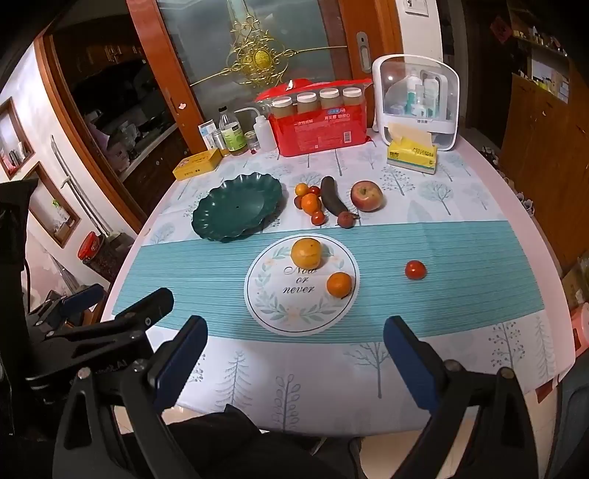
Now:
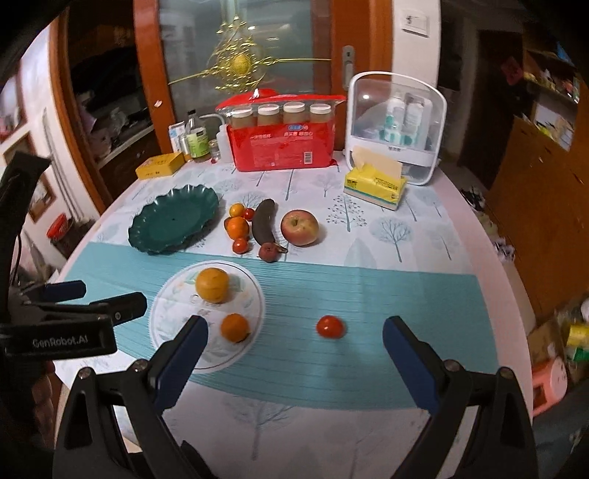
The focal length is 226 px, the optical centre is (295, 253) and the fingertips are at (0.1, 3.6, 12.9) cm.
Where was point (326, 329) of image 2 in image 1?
[414, 272]
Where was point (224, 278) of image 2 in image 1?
[318, 245]
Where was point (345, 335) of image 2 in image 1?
[428, 275]
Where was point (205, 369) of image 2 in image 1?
[318, 328]
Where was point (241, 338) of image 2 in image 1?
[346, 293]
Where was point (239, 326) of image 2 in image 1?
[344, 282]
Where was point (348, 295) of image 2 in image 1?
[419, 245]
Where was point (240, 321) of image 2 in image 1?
[344, 278]
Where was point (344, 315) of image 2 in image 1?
[421, 260]
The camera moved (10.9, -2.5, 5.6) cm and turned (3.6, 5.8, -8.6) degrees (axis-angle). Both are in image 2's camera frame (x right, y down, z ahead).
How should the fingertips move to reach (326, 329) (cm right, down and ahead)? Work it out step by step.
Same point in image 1: (414, 272)
Lens distortion: too large to triangulate
Depth: about 28.5 cm
Right of the camera: about 4.1 cm
Down from the camera: about 10.0 cm
Offset = (right, down, depth) - fingertips = (4.1, 10.0, 28.5) - (0.1, 3.6, 12.9) = (4.0, 6.4, 15.6) cm
Is that point where the fingertips would close? no
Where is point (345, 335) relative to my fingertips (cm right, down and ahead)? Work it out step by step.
Same point in image 1: (428, 275)
Lens distortion: too large to triangulate
Depth: about 29.9 cm
Right of the camera: about 7.1 cm
Down from the camera: about 11.5 cm
Offset = (right, down, depth) - fingertips = (7.1, 11.5, 29.9) - (0.1, 3.6, 12.9) = (7.0, 7.9, 17.0) cm
Is that point where the fingertips would close? no
